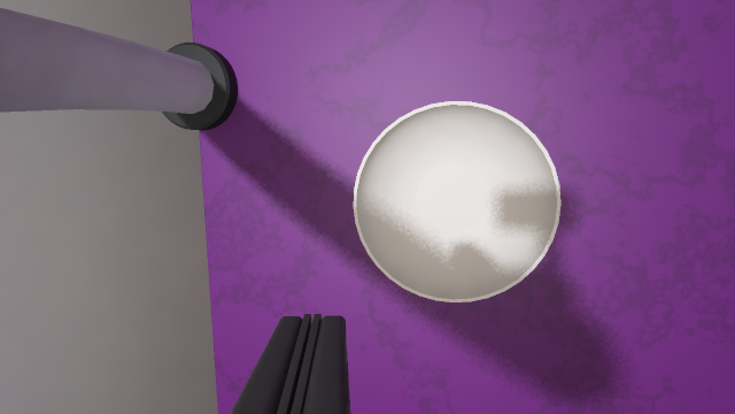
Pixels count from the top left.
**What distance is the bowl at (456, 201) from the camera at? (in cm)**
41.6 cm

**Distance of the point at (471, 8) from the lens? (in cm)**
39.0 cm

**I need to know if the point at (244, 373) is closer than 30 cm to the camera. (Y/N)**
N

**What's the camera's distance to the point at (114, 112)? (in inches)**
25.0 in

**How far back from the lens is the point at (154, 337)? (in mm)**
734 mm

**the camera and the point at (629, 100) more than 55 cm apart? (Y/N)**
N

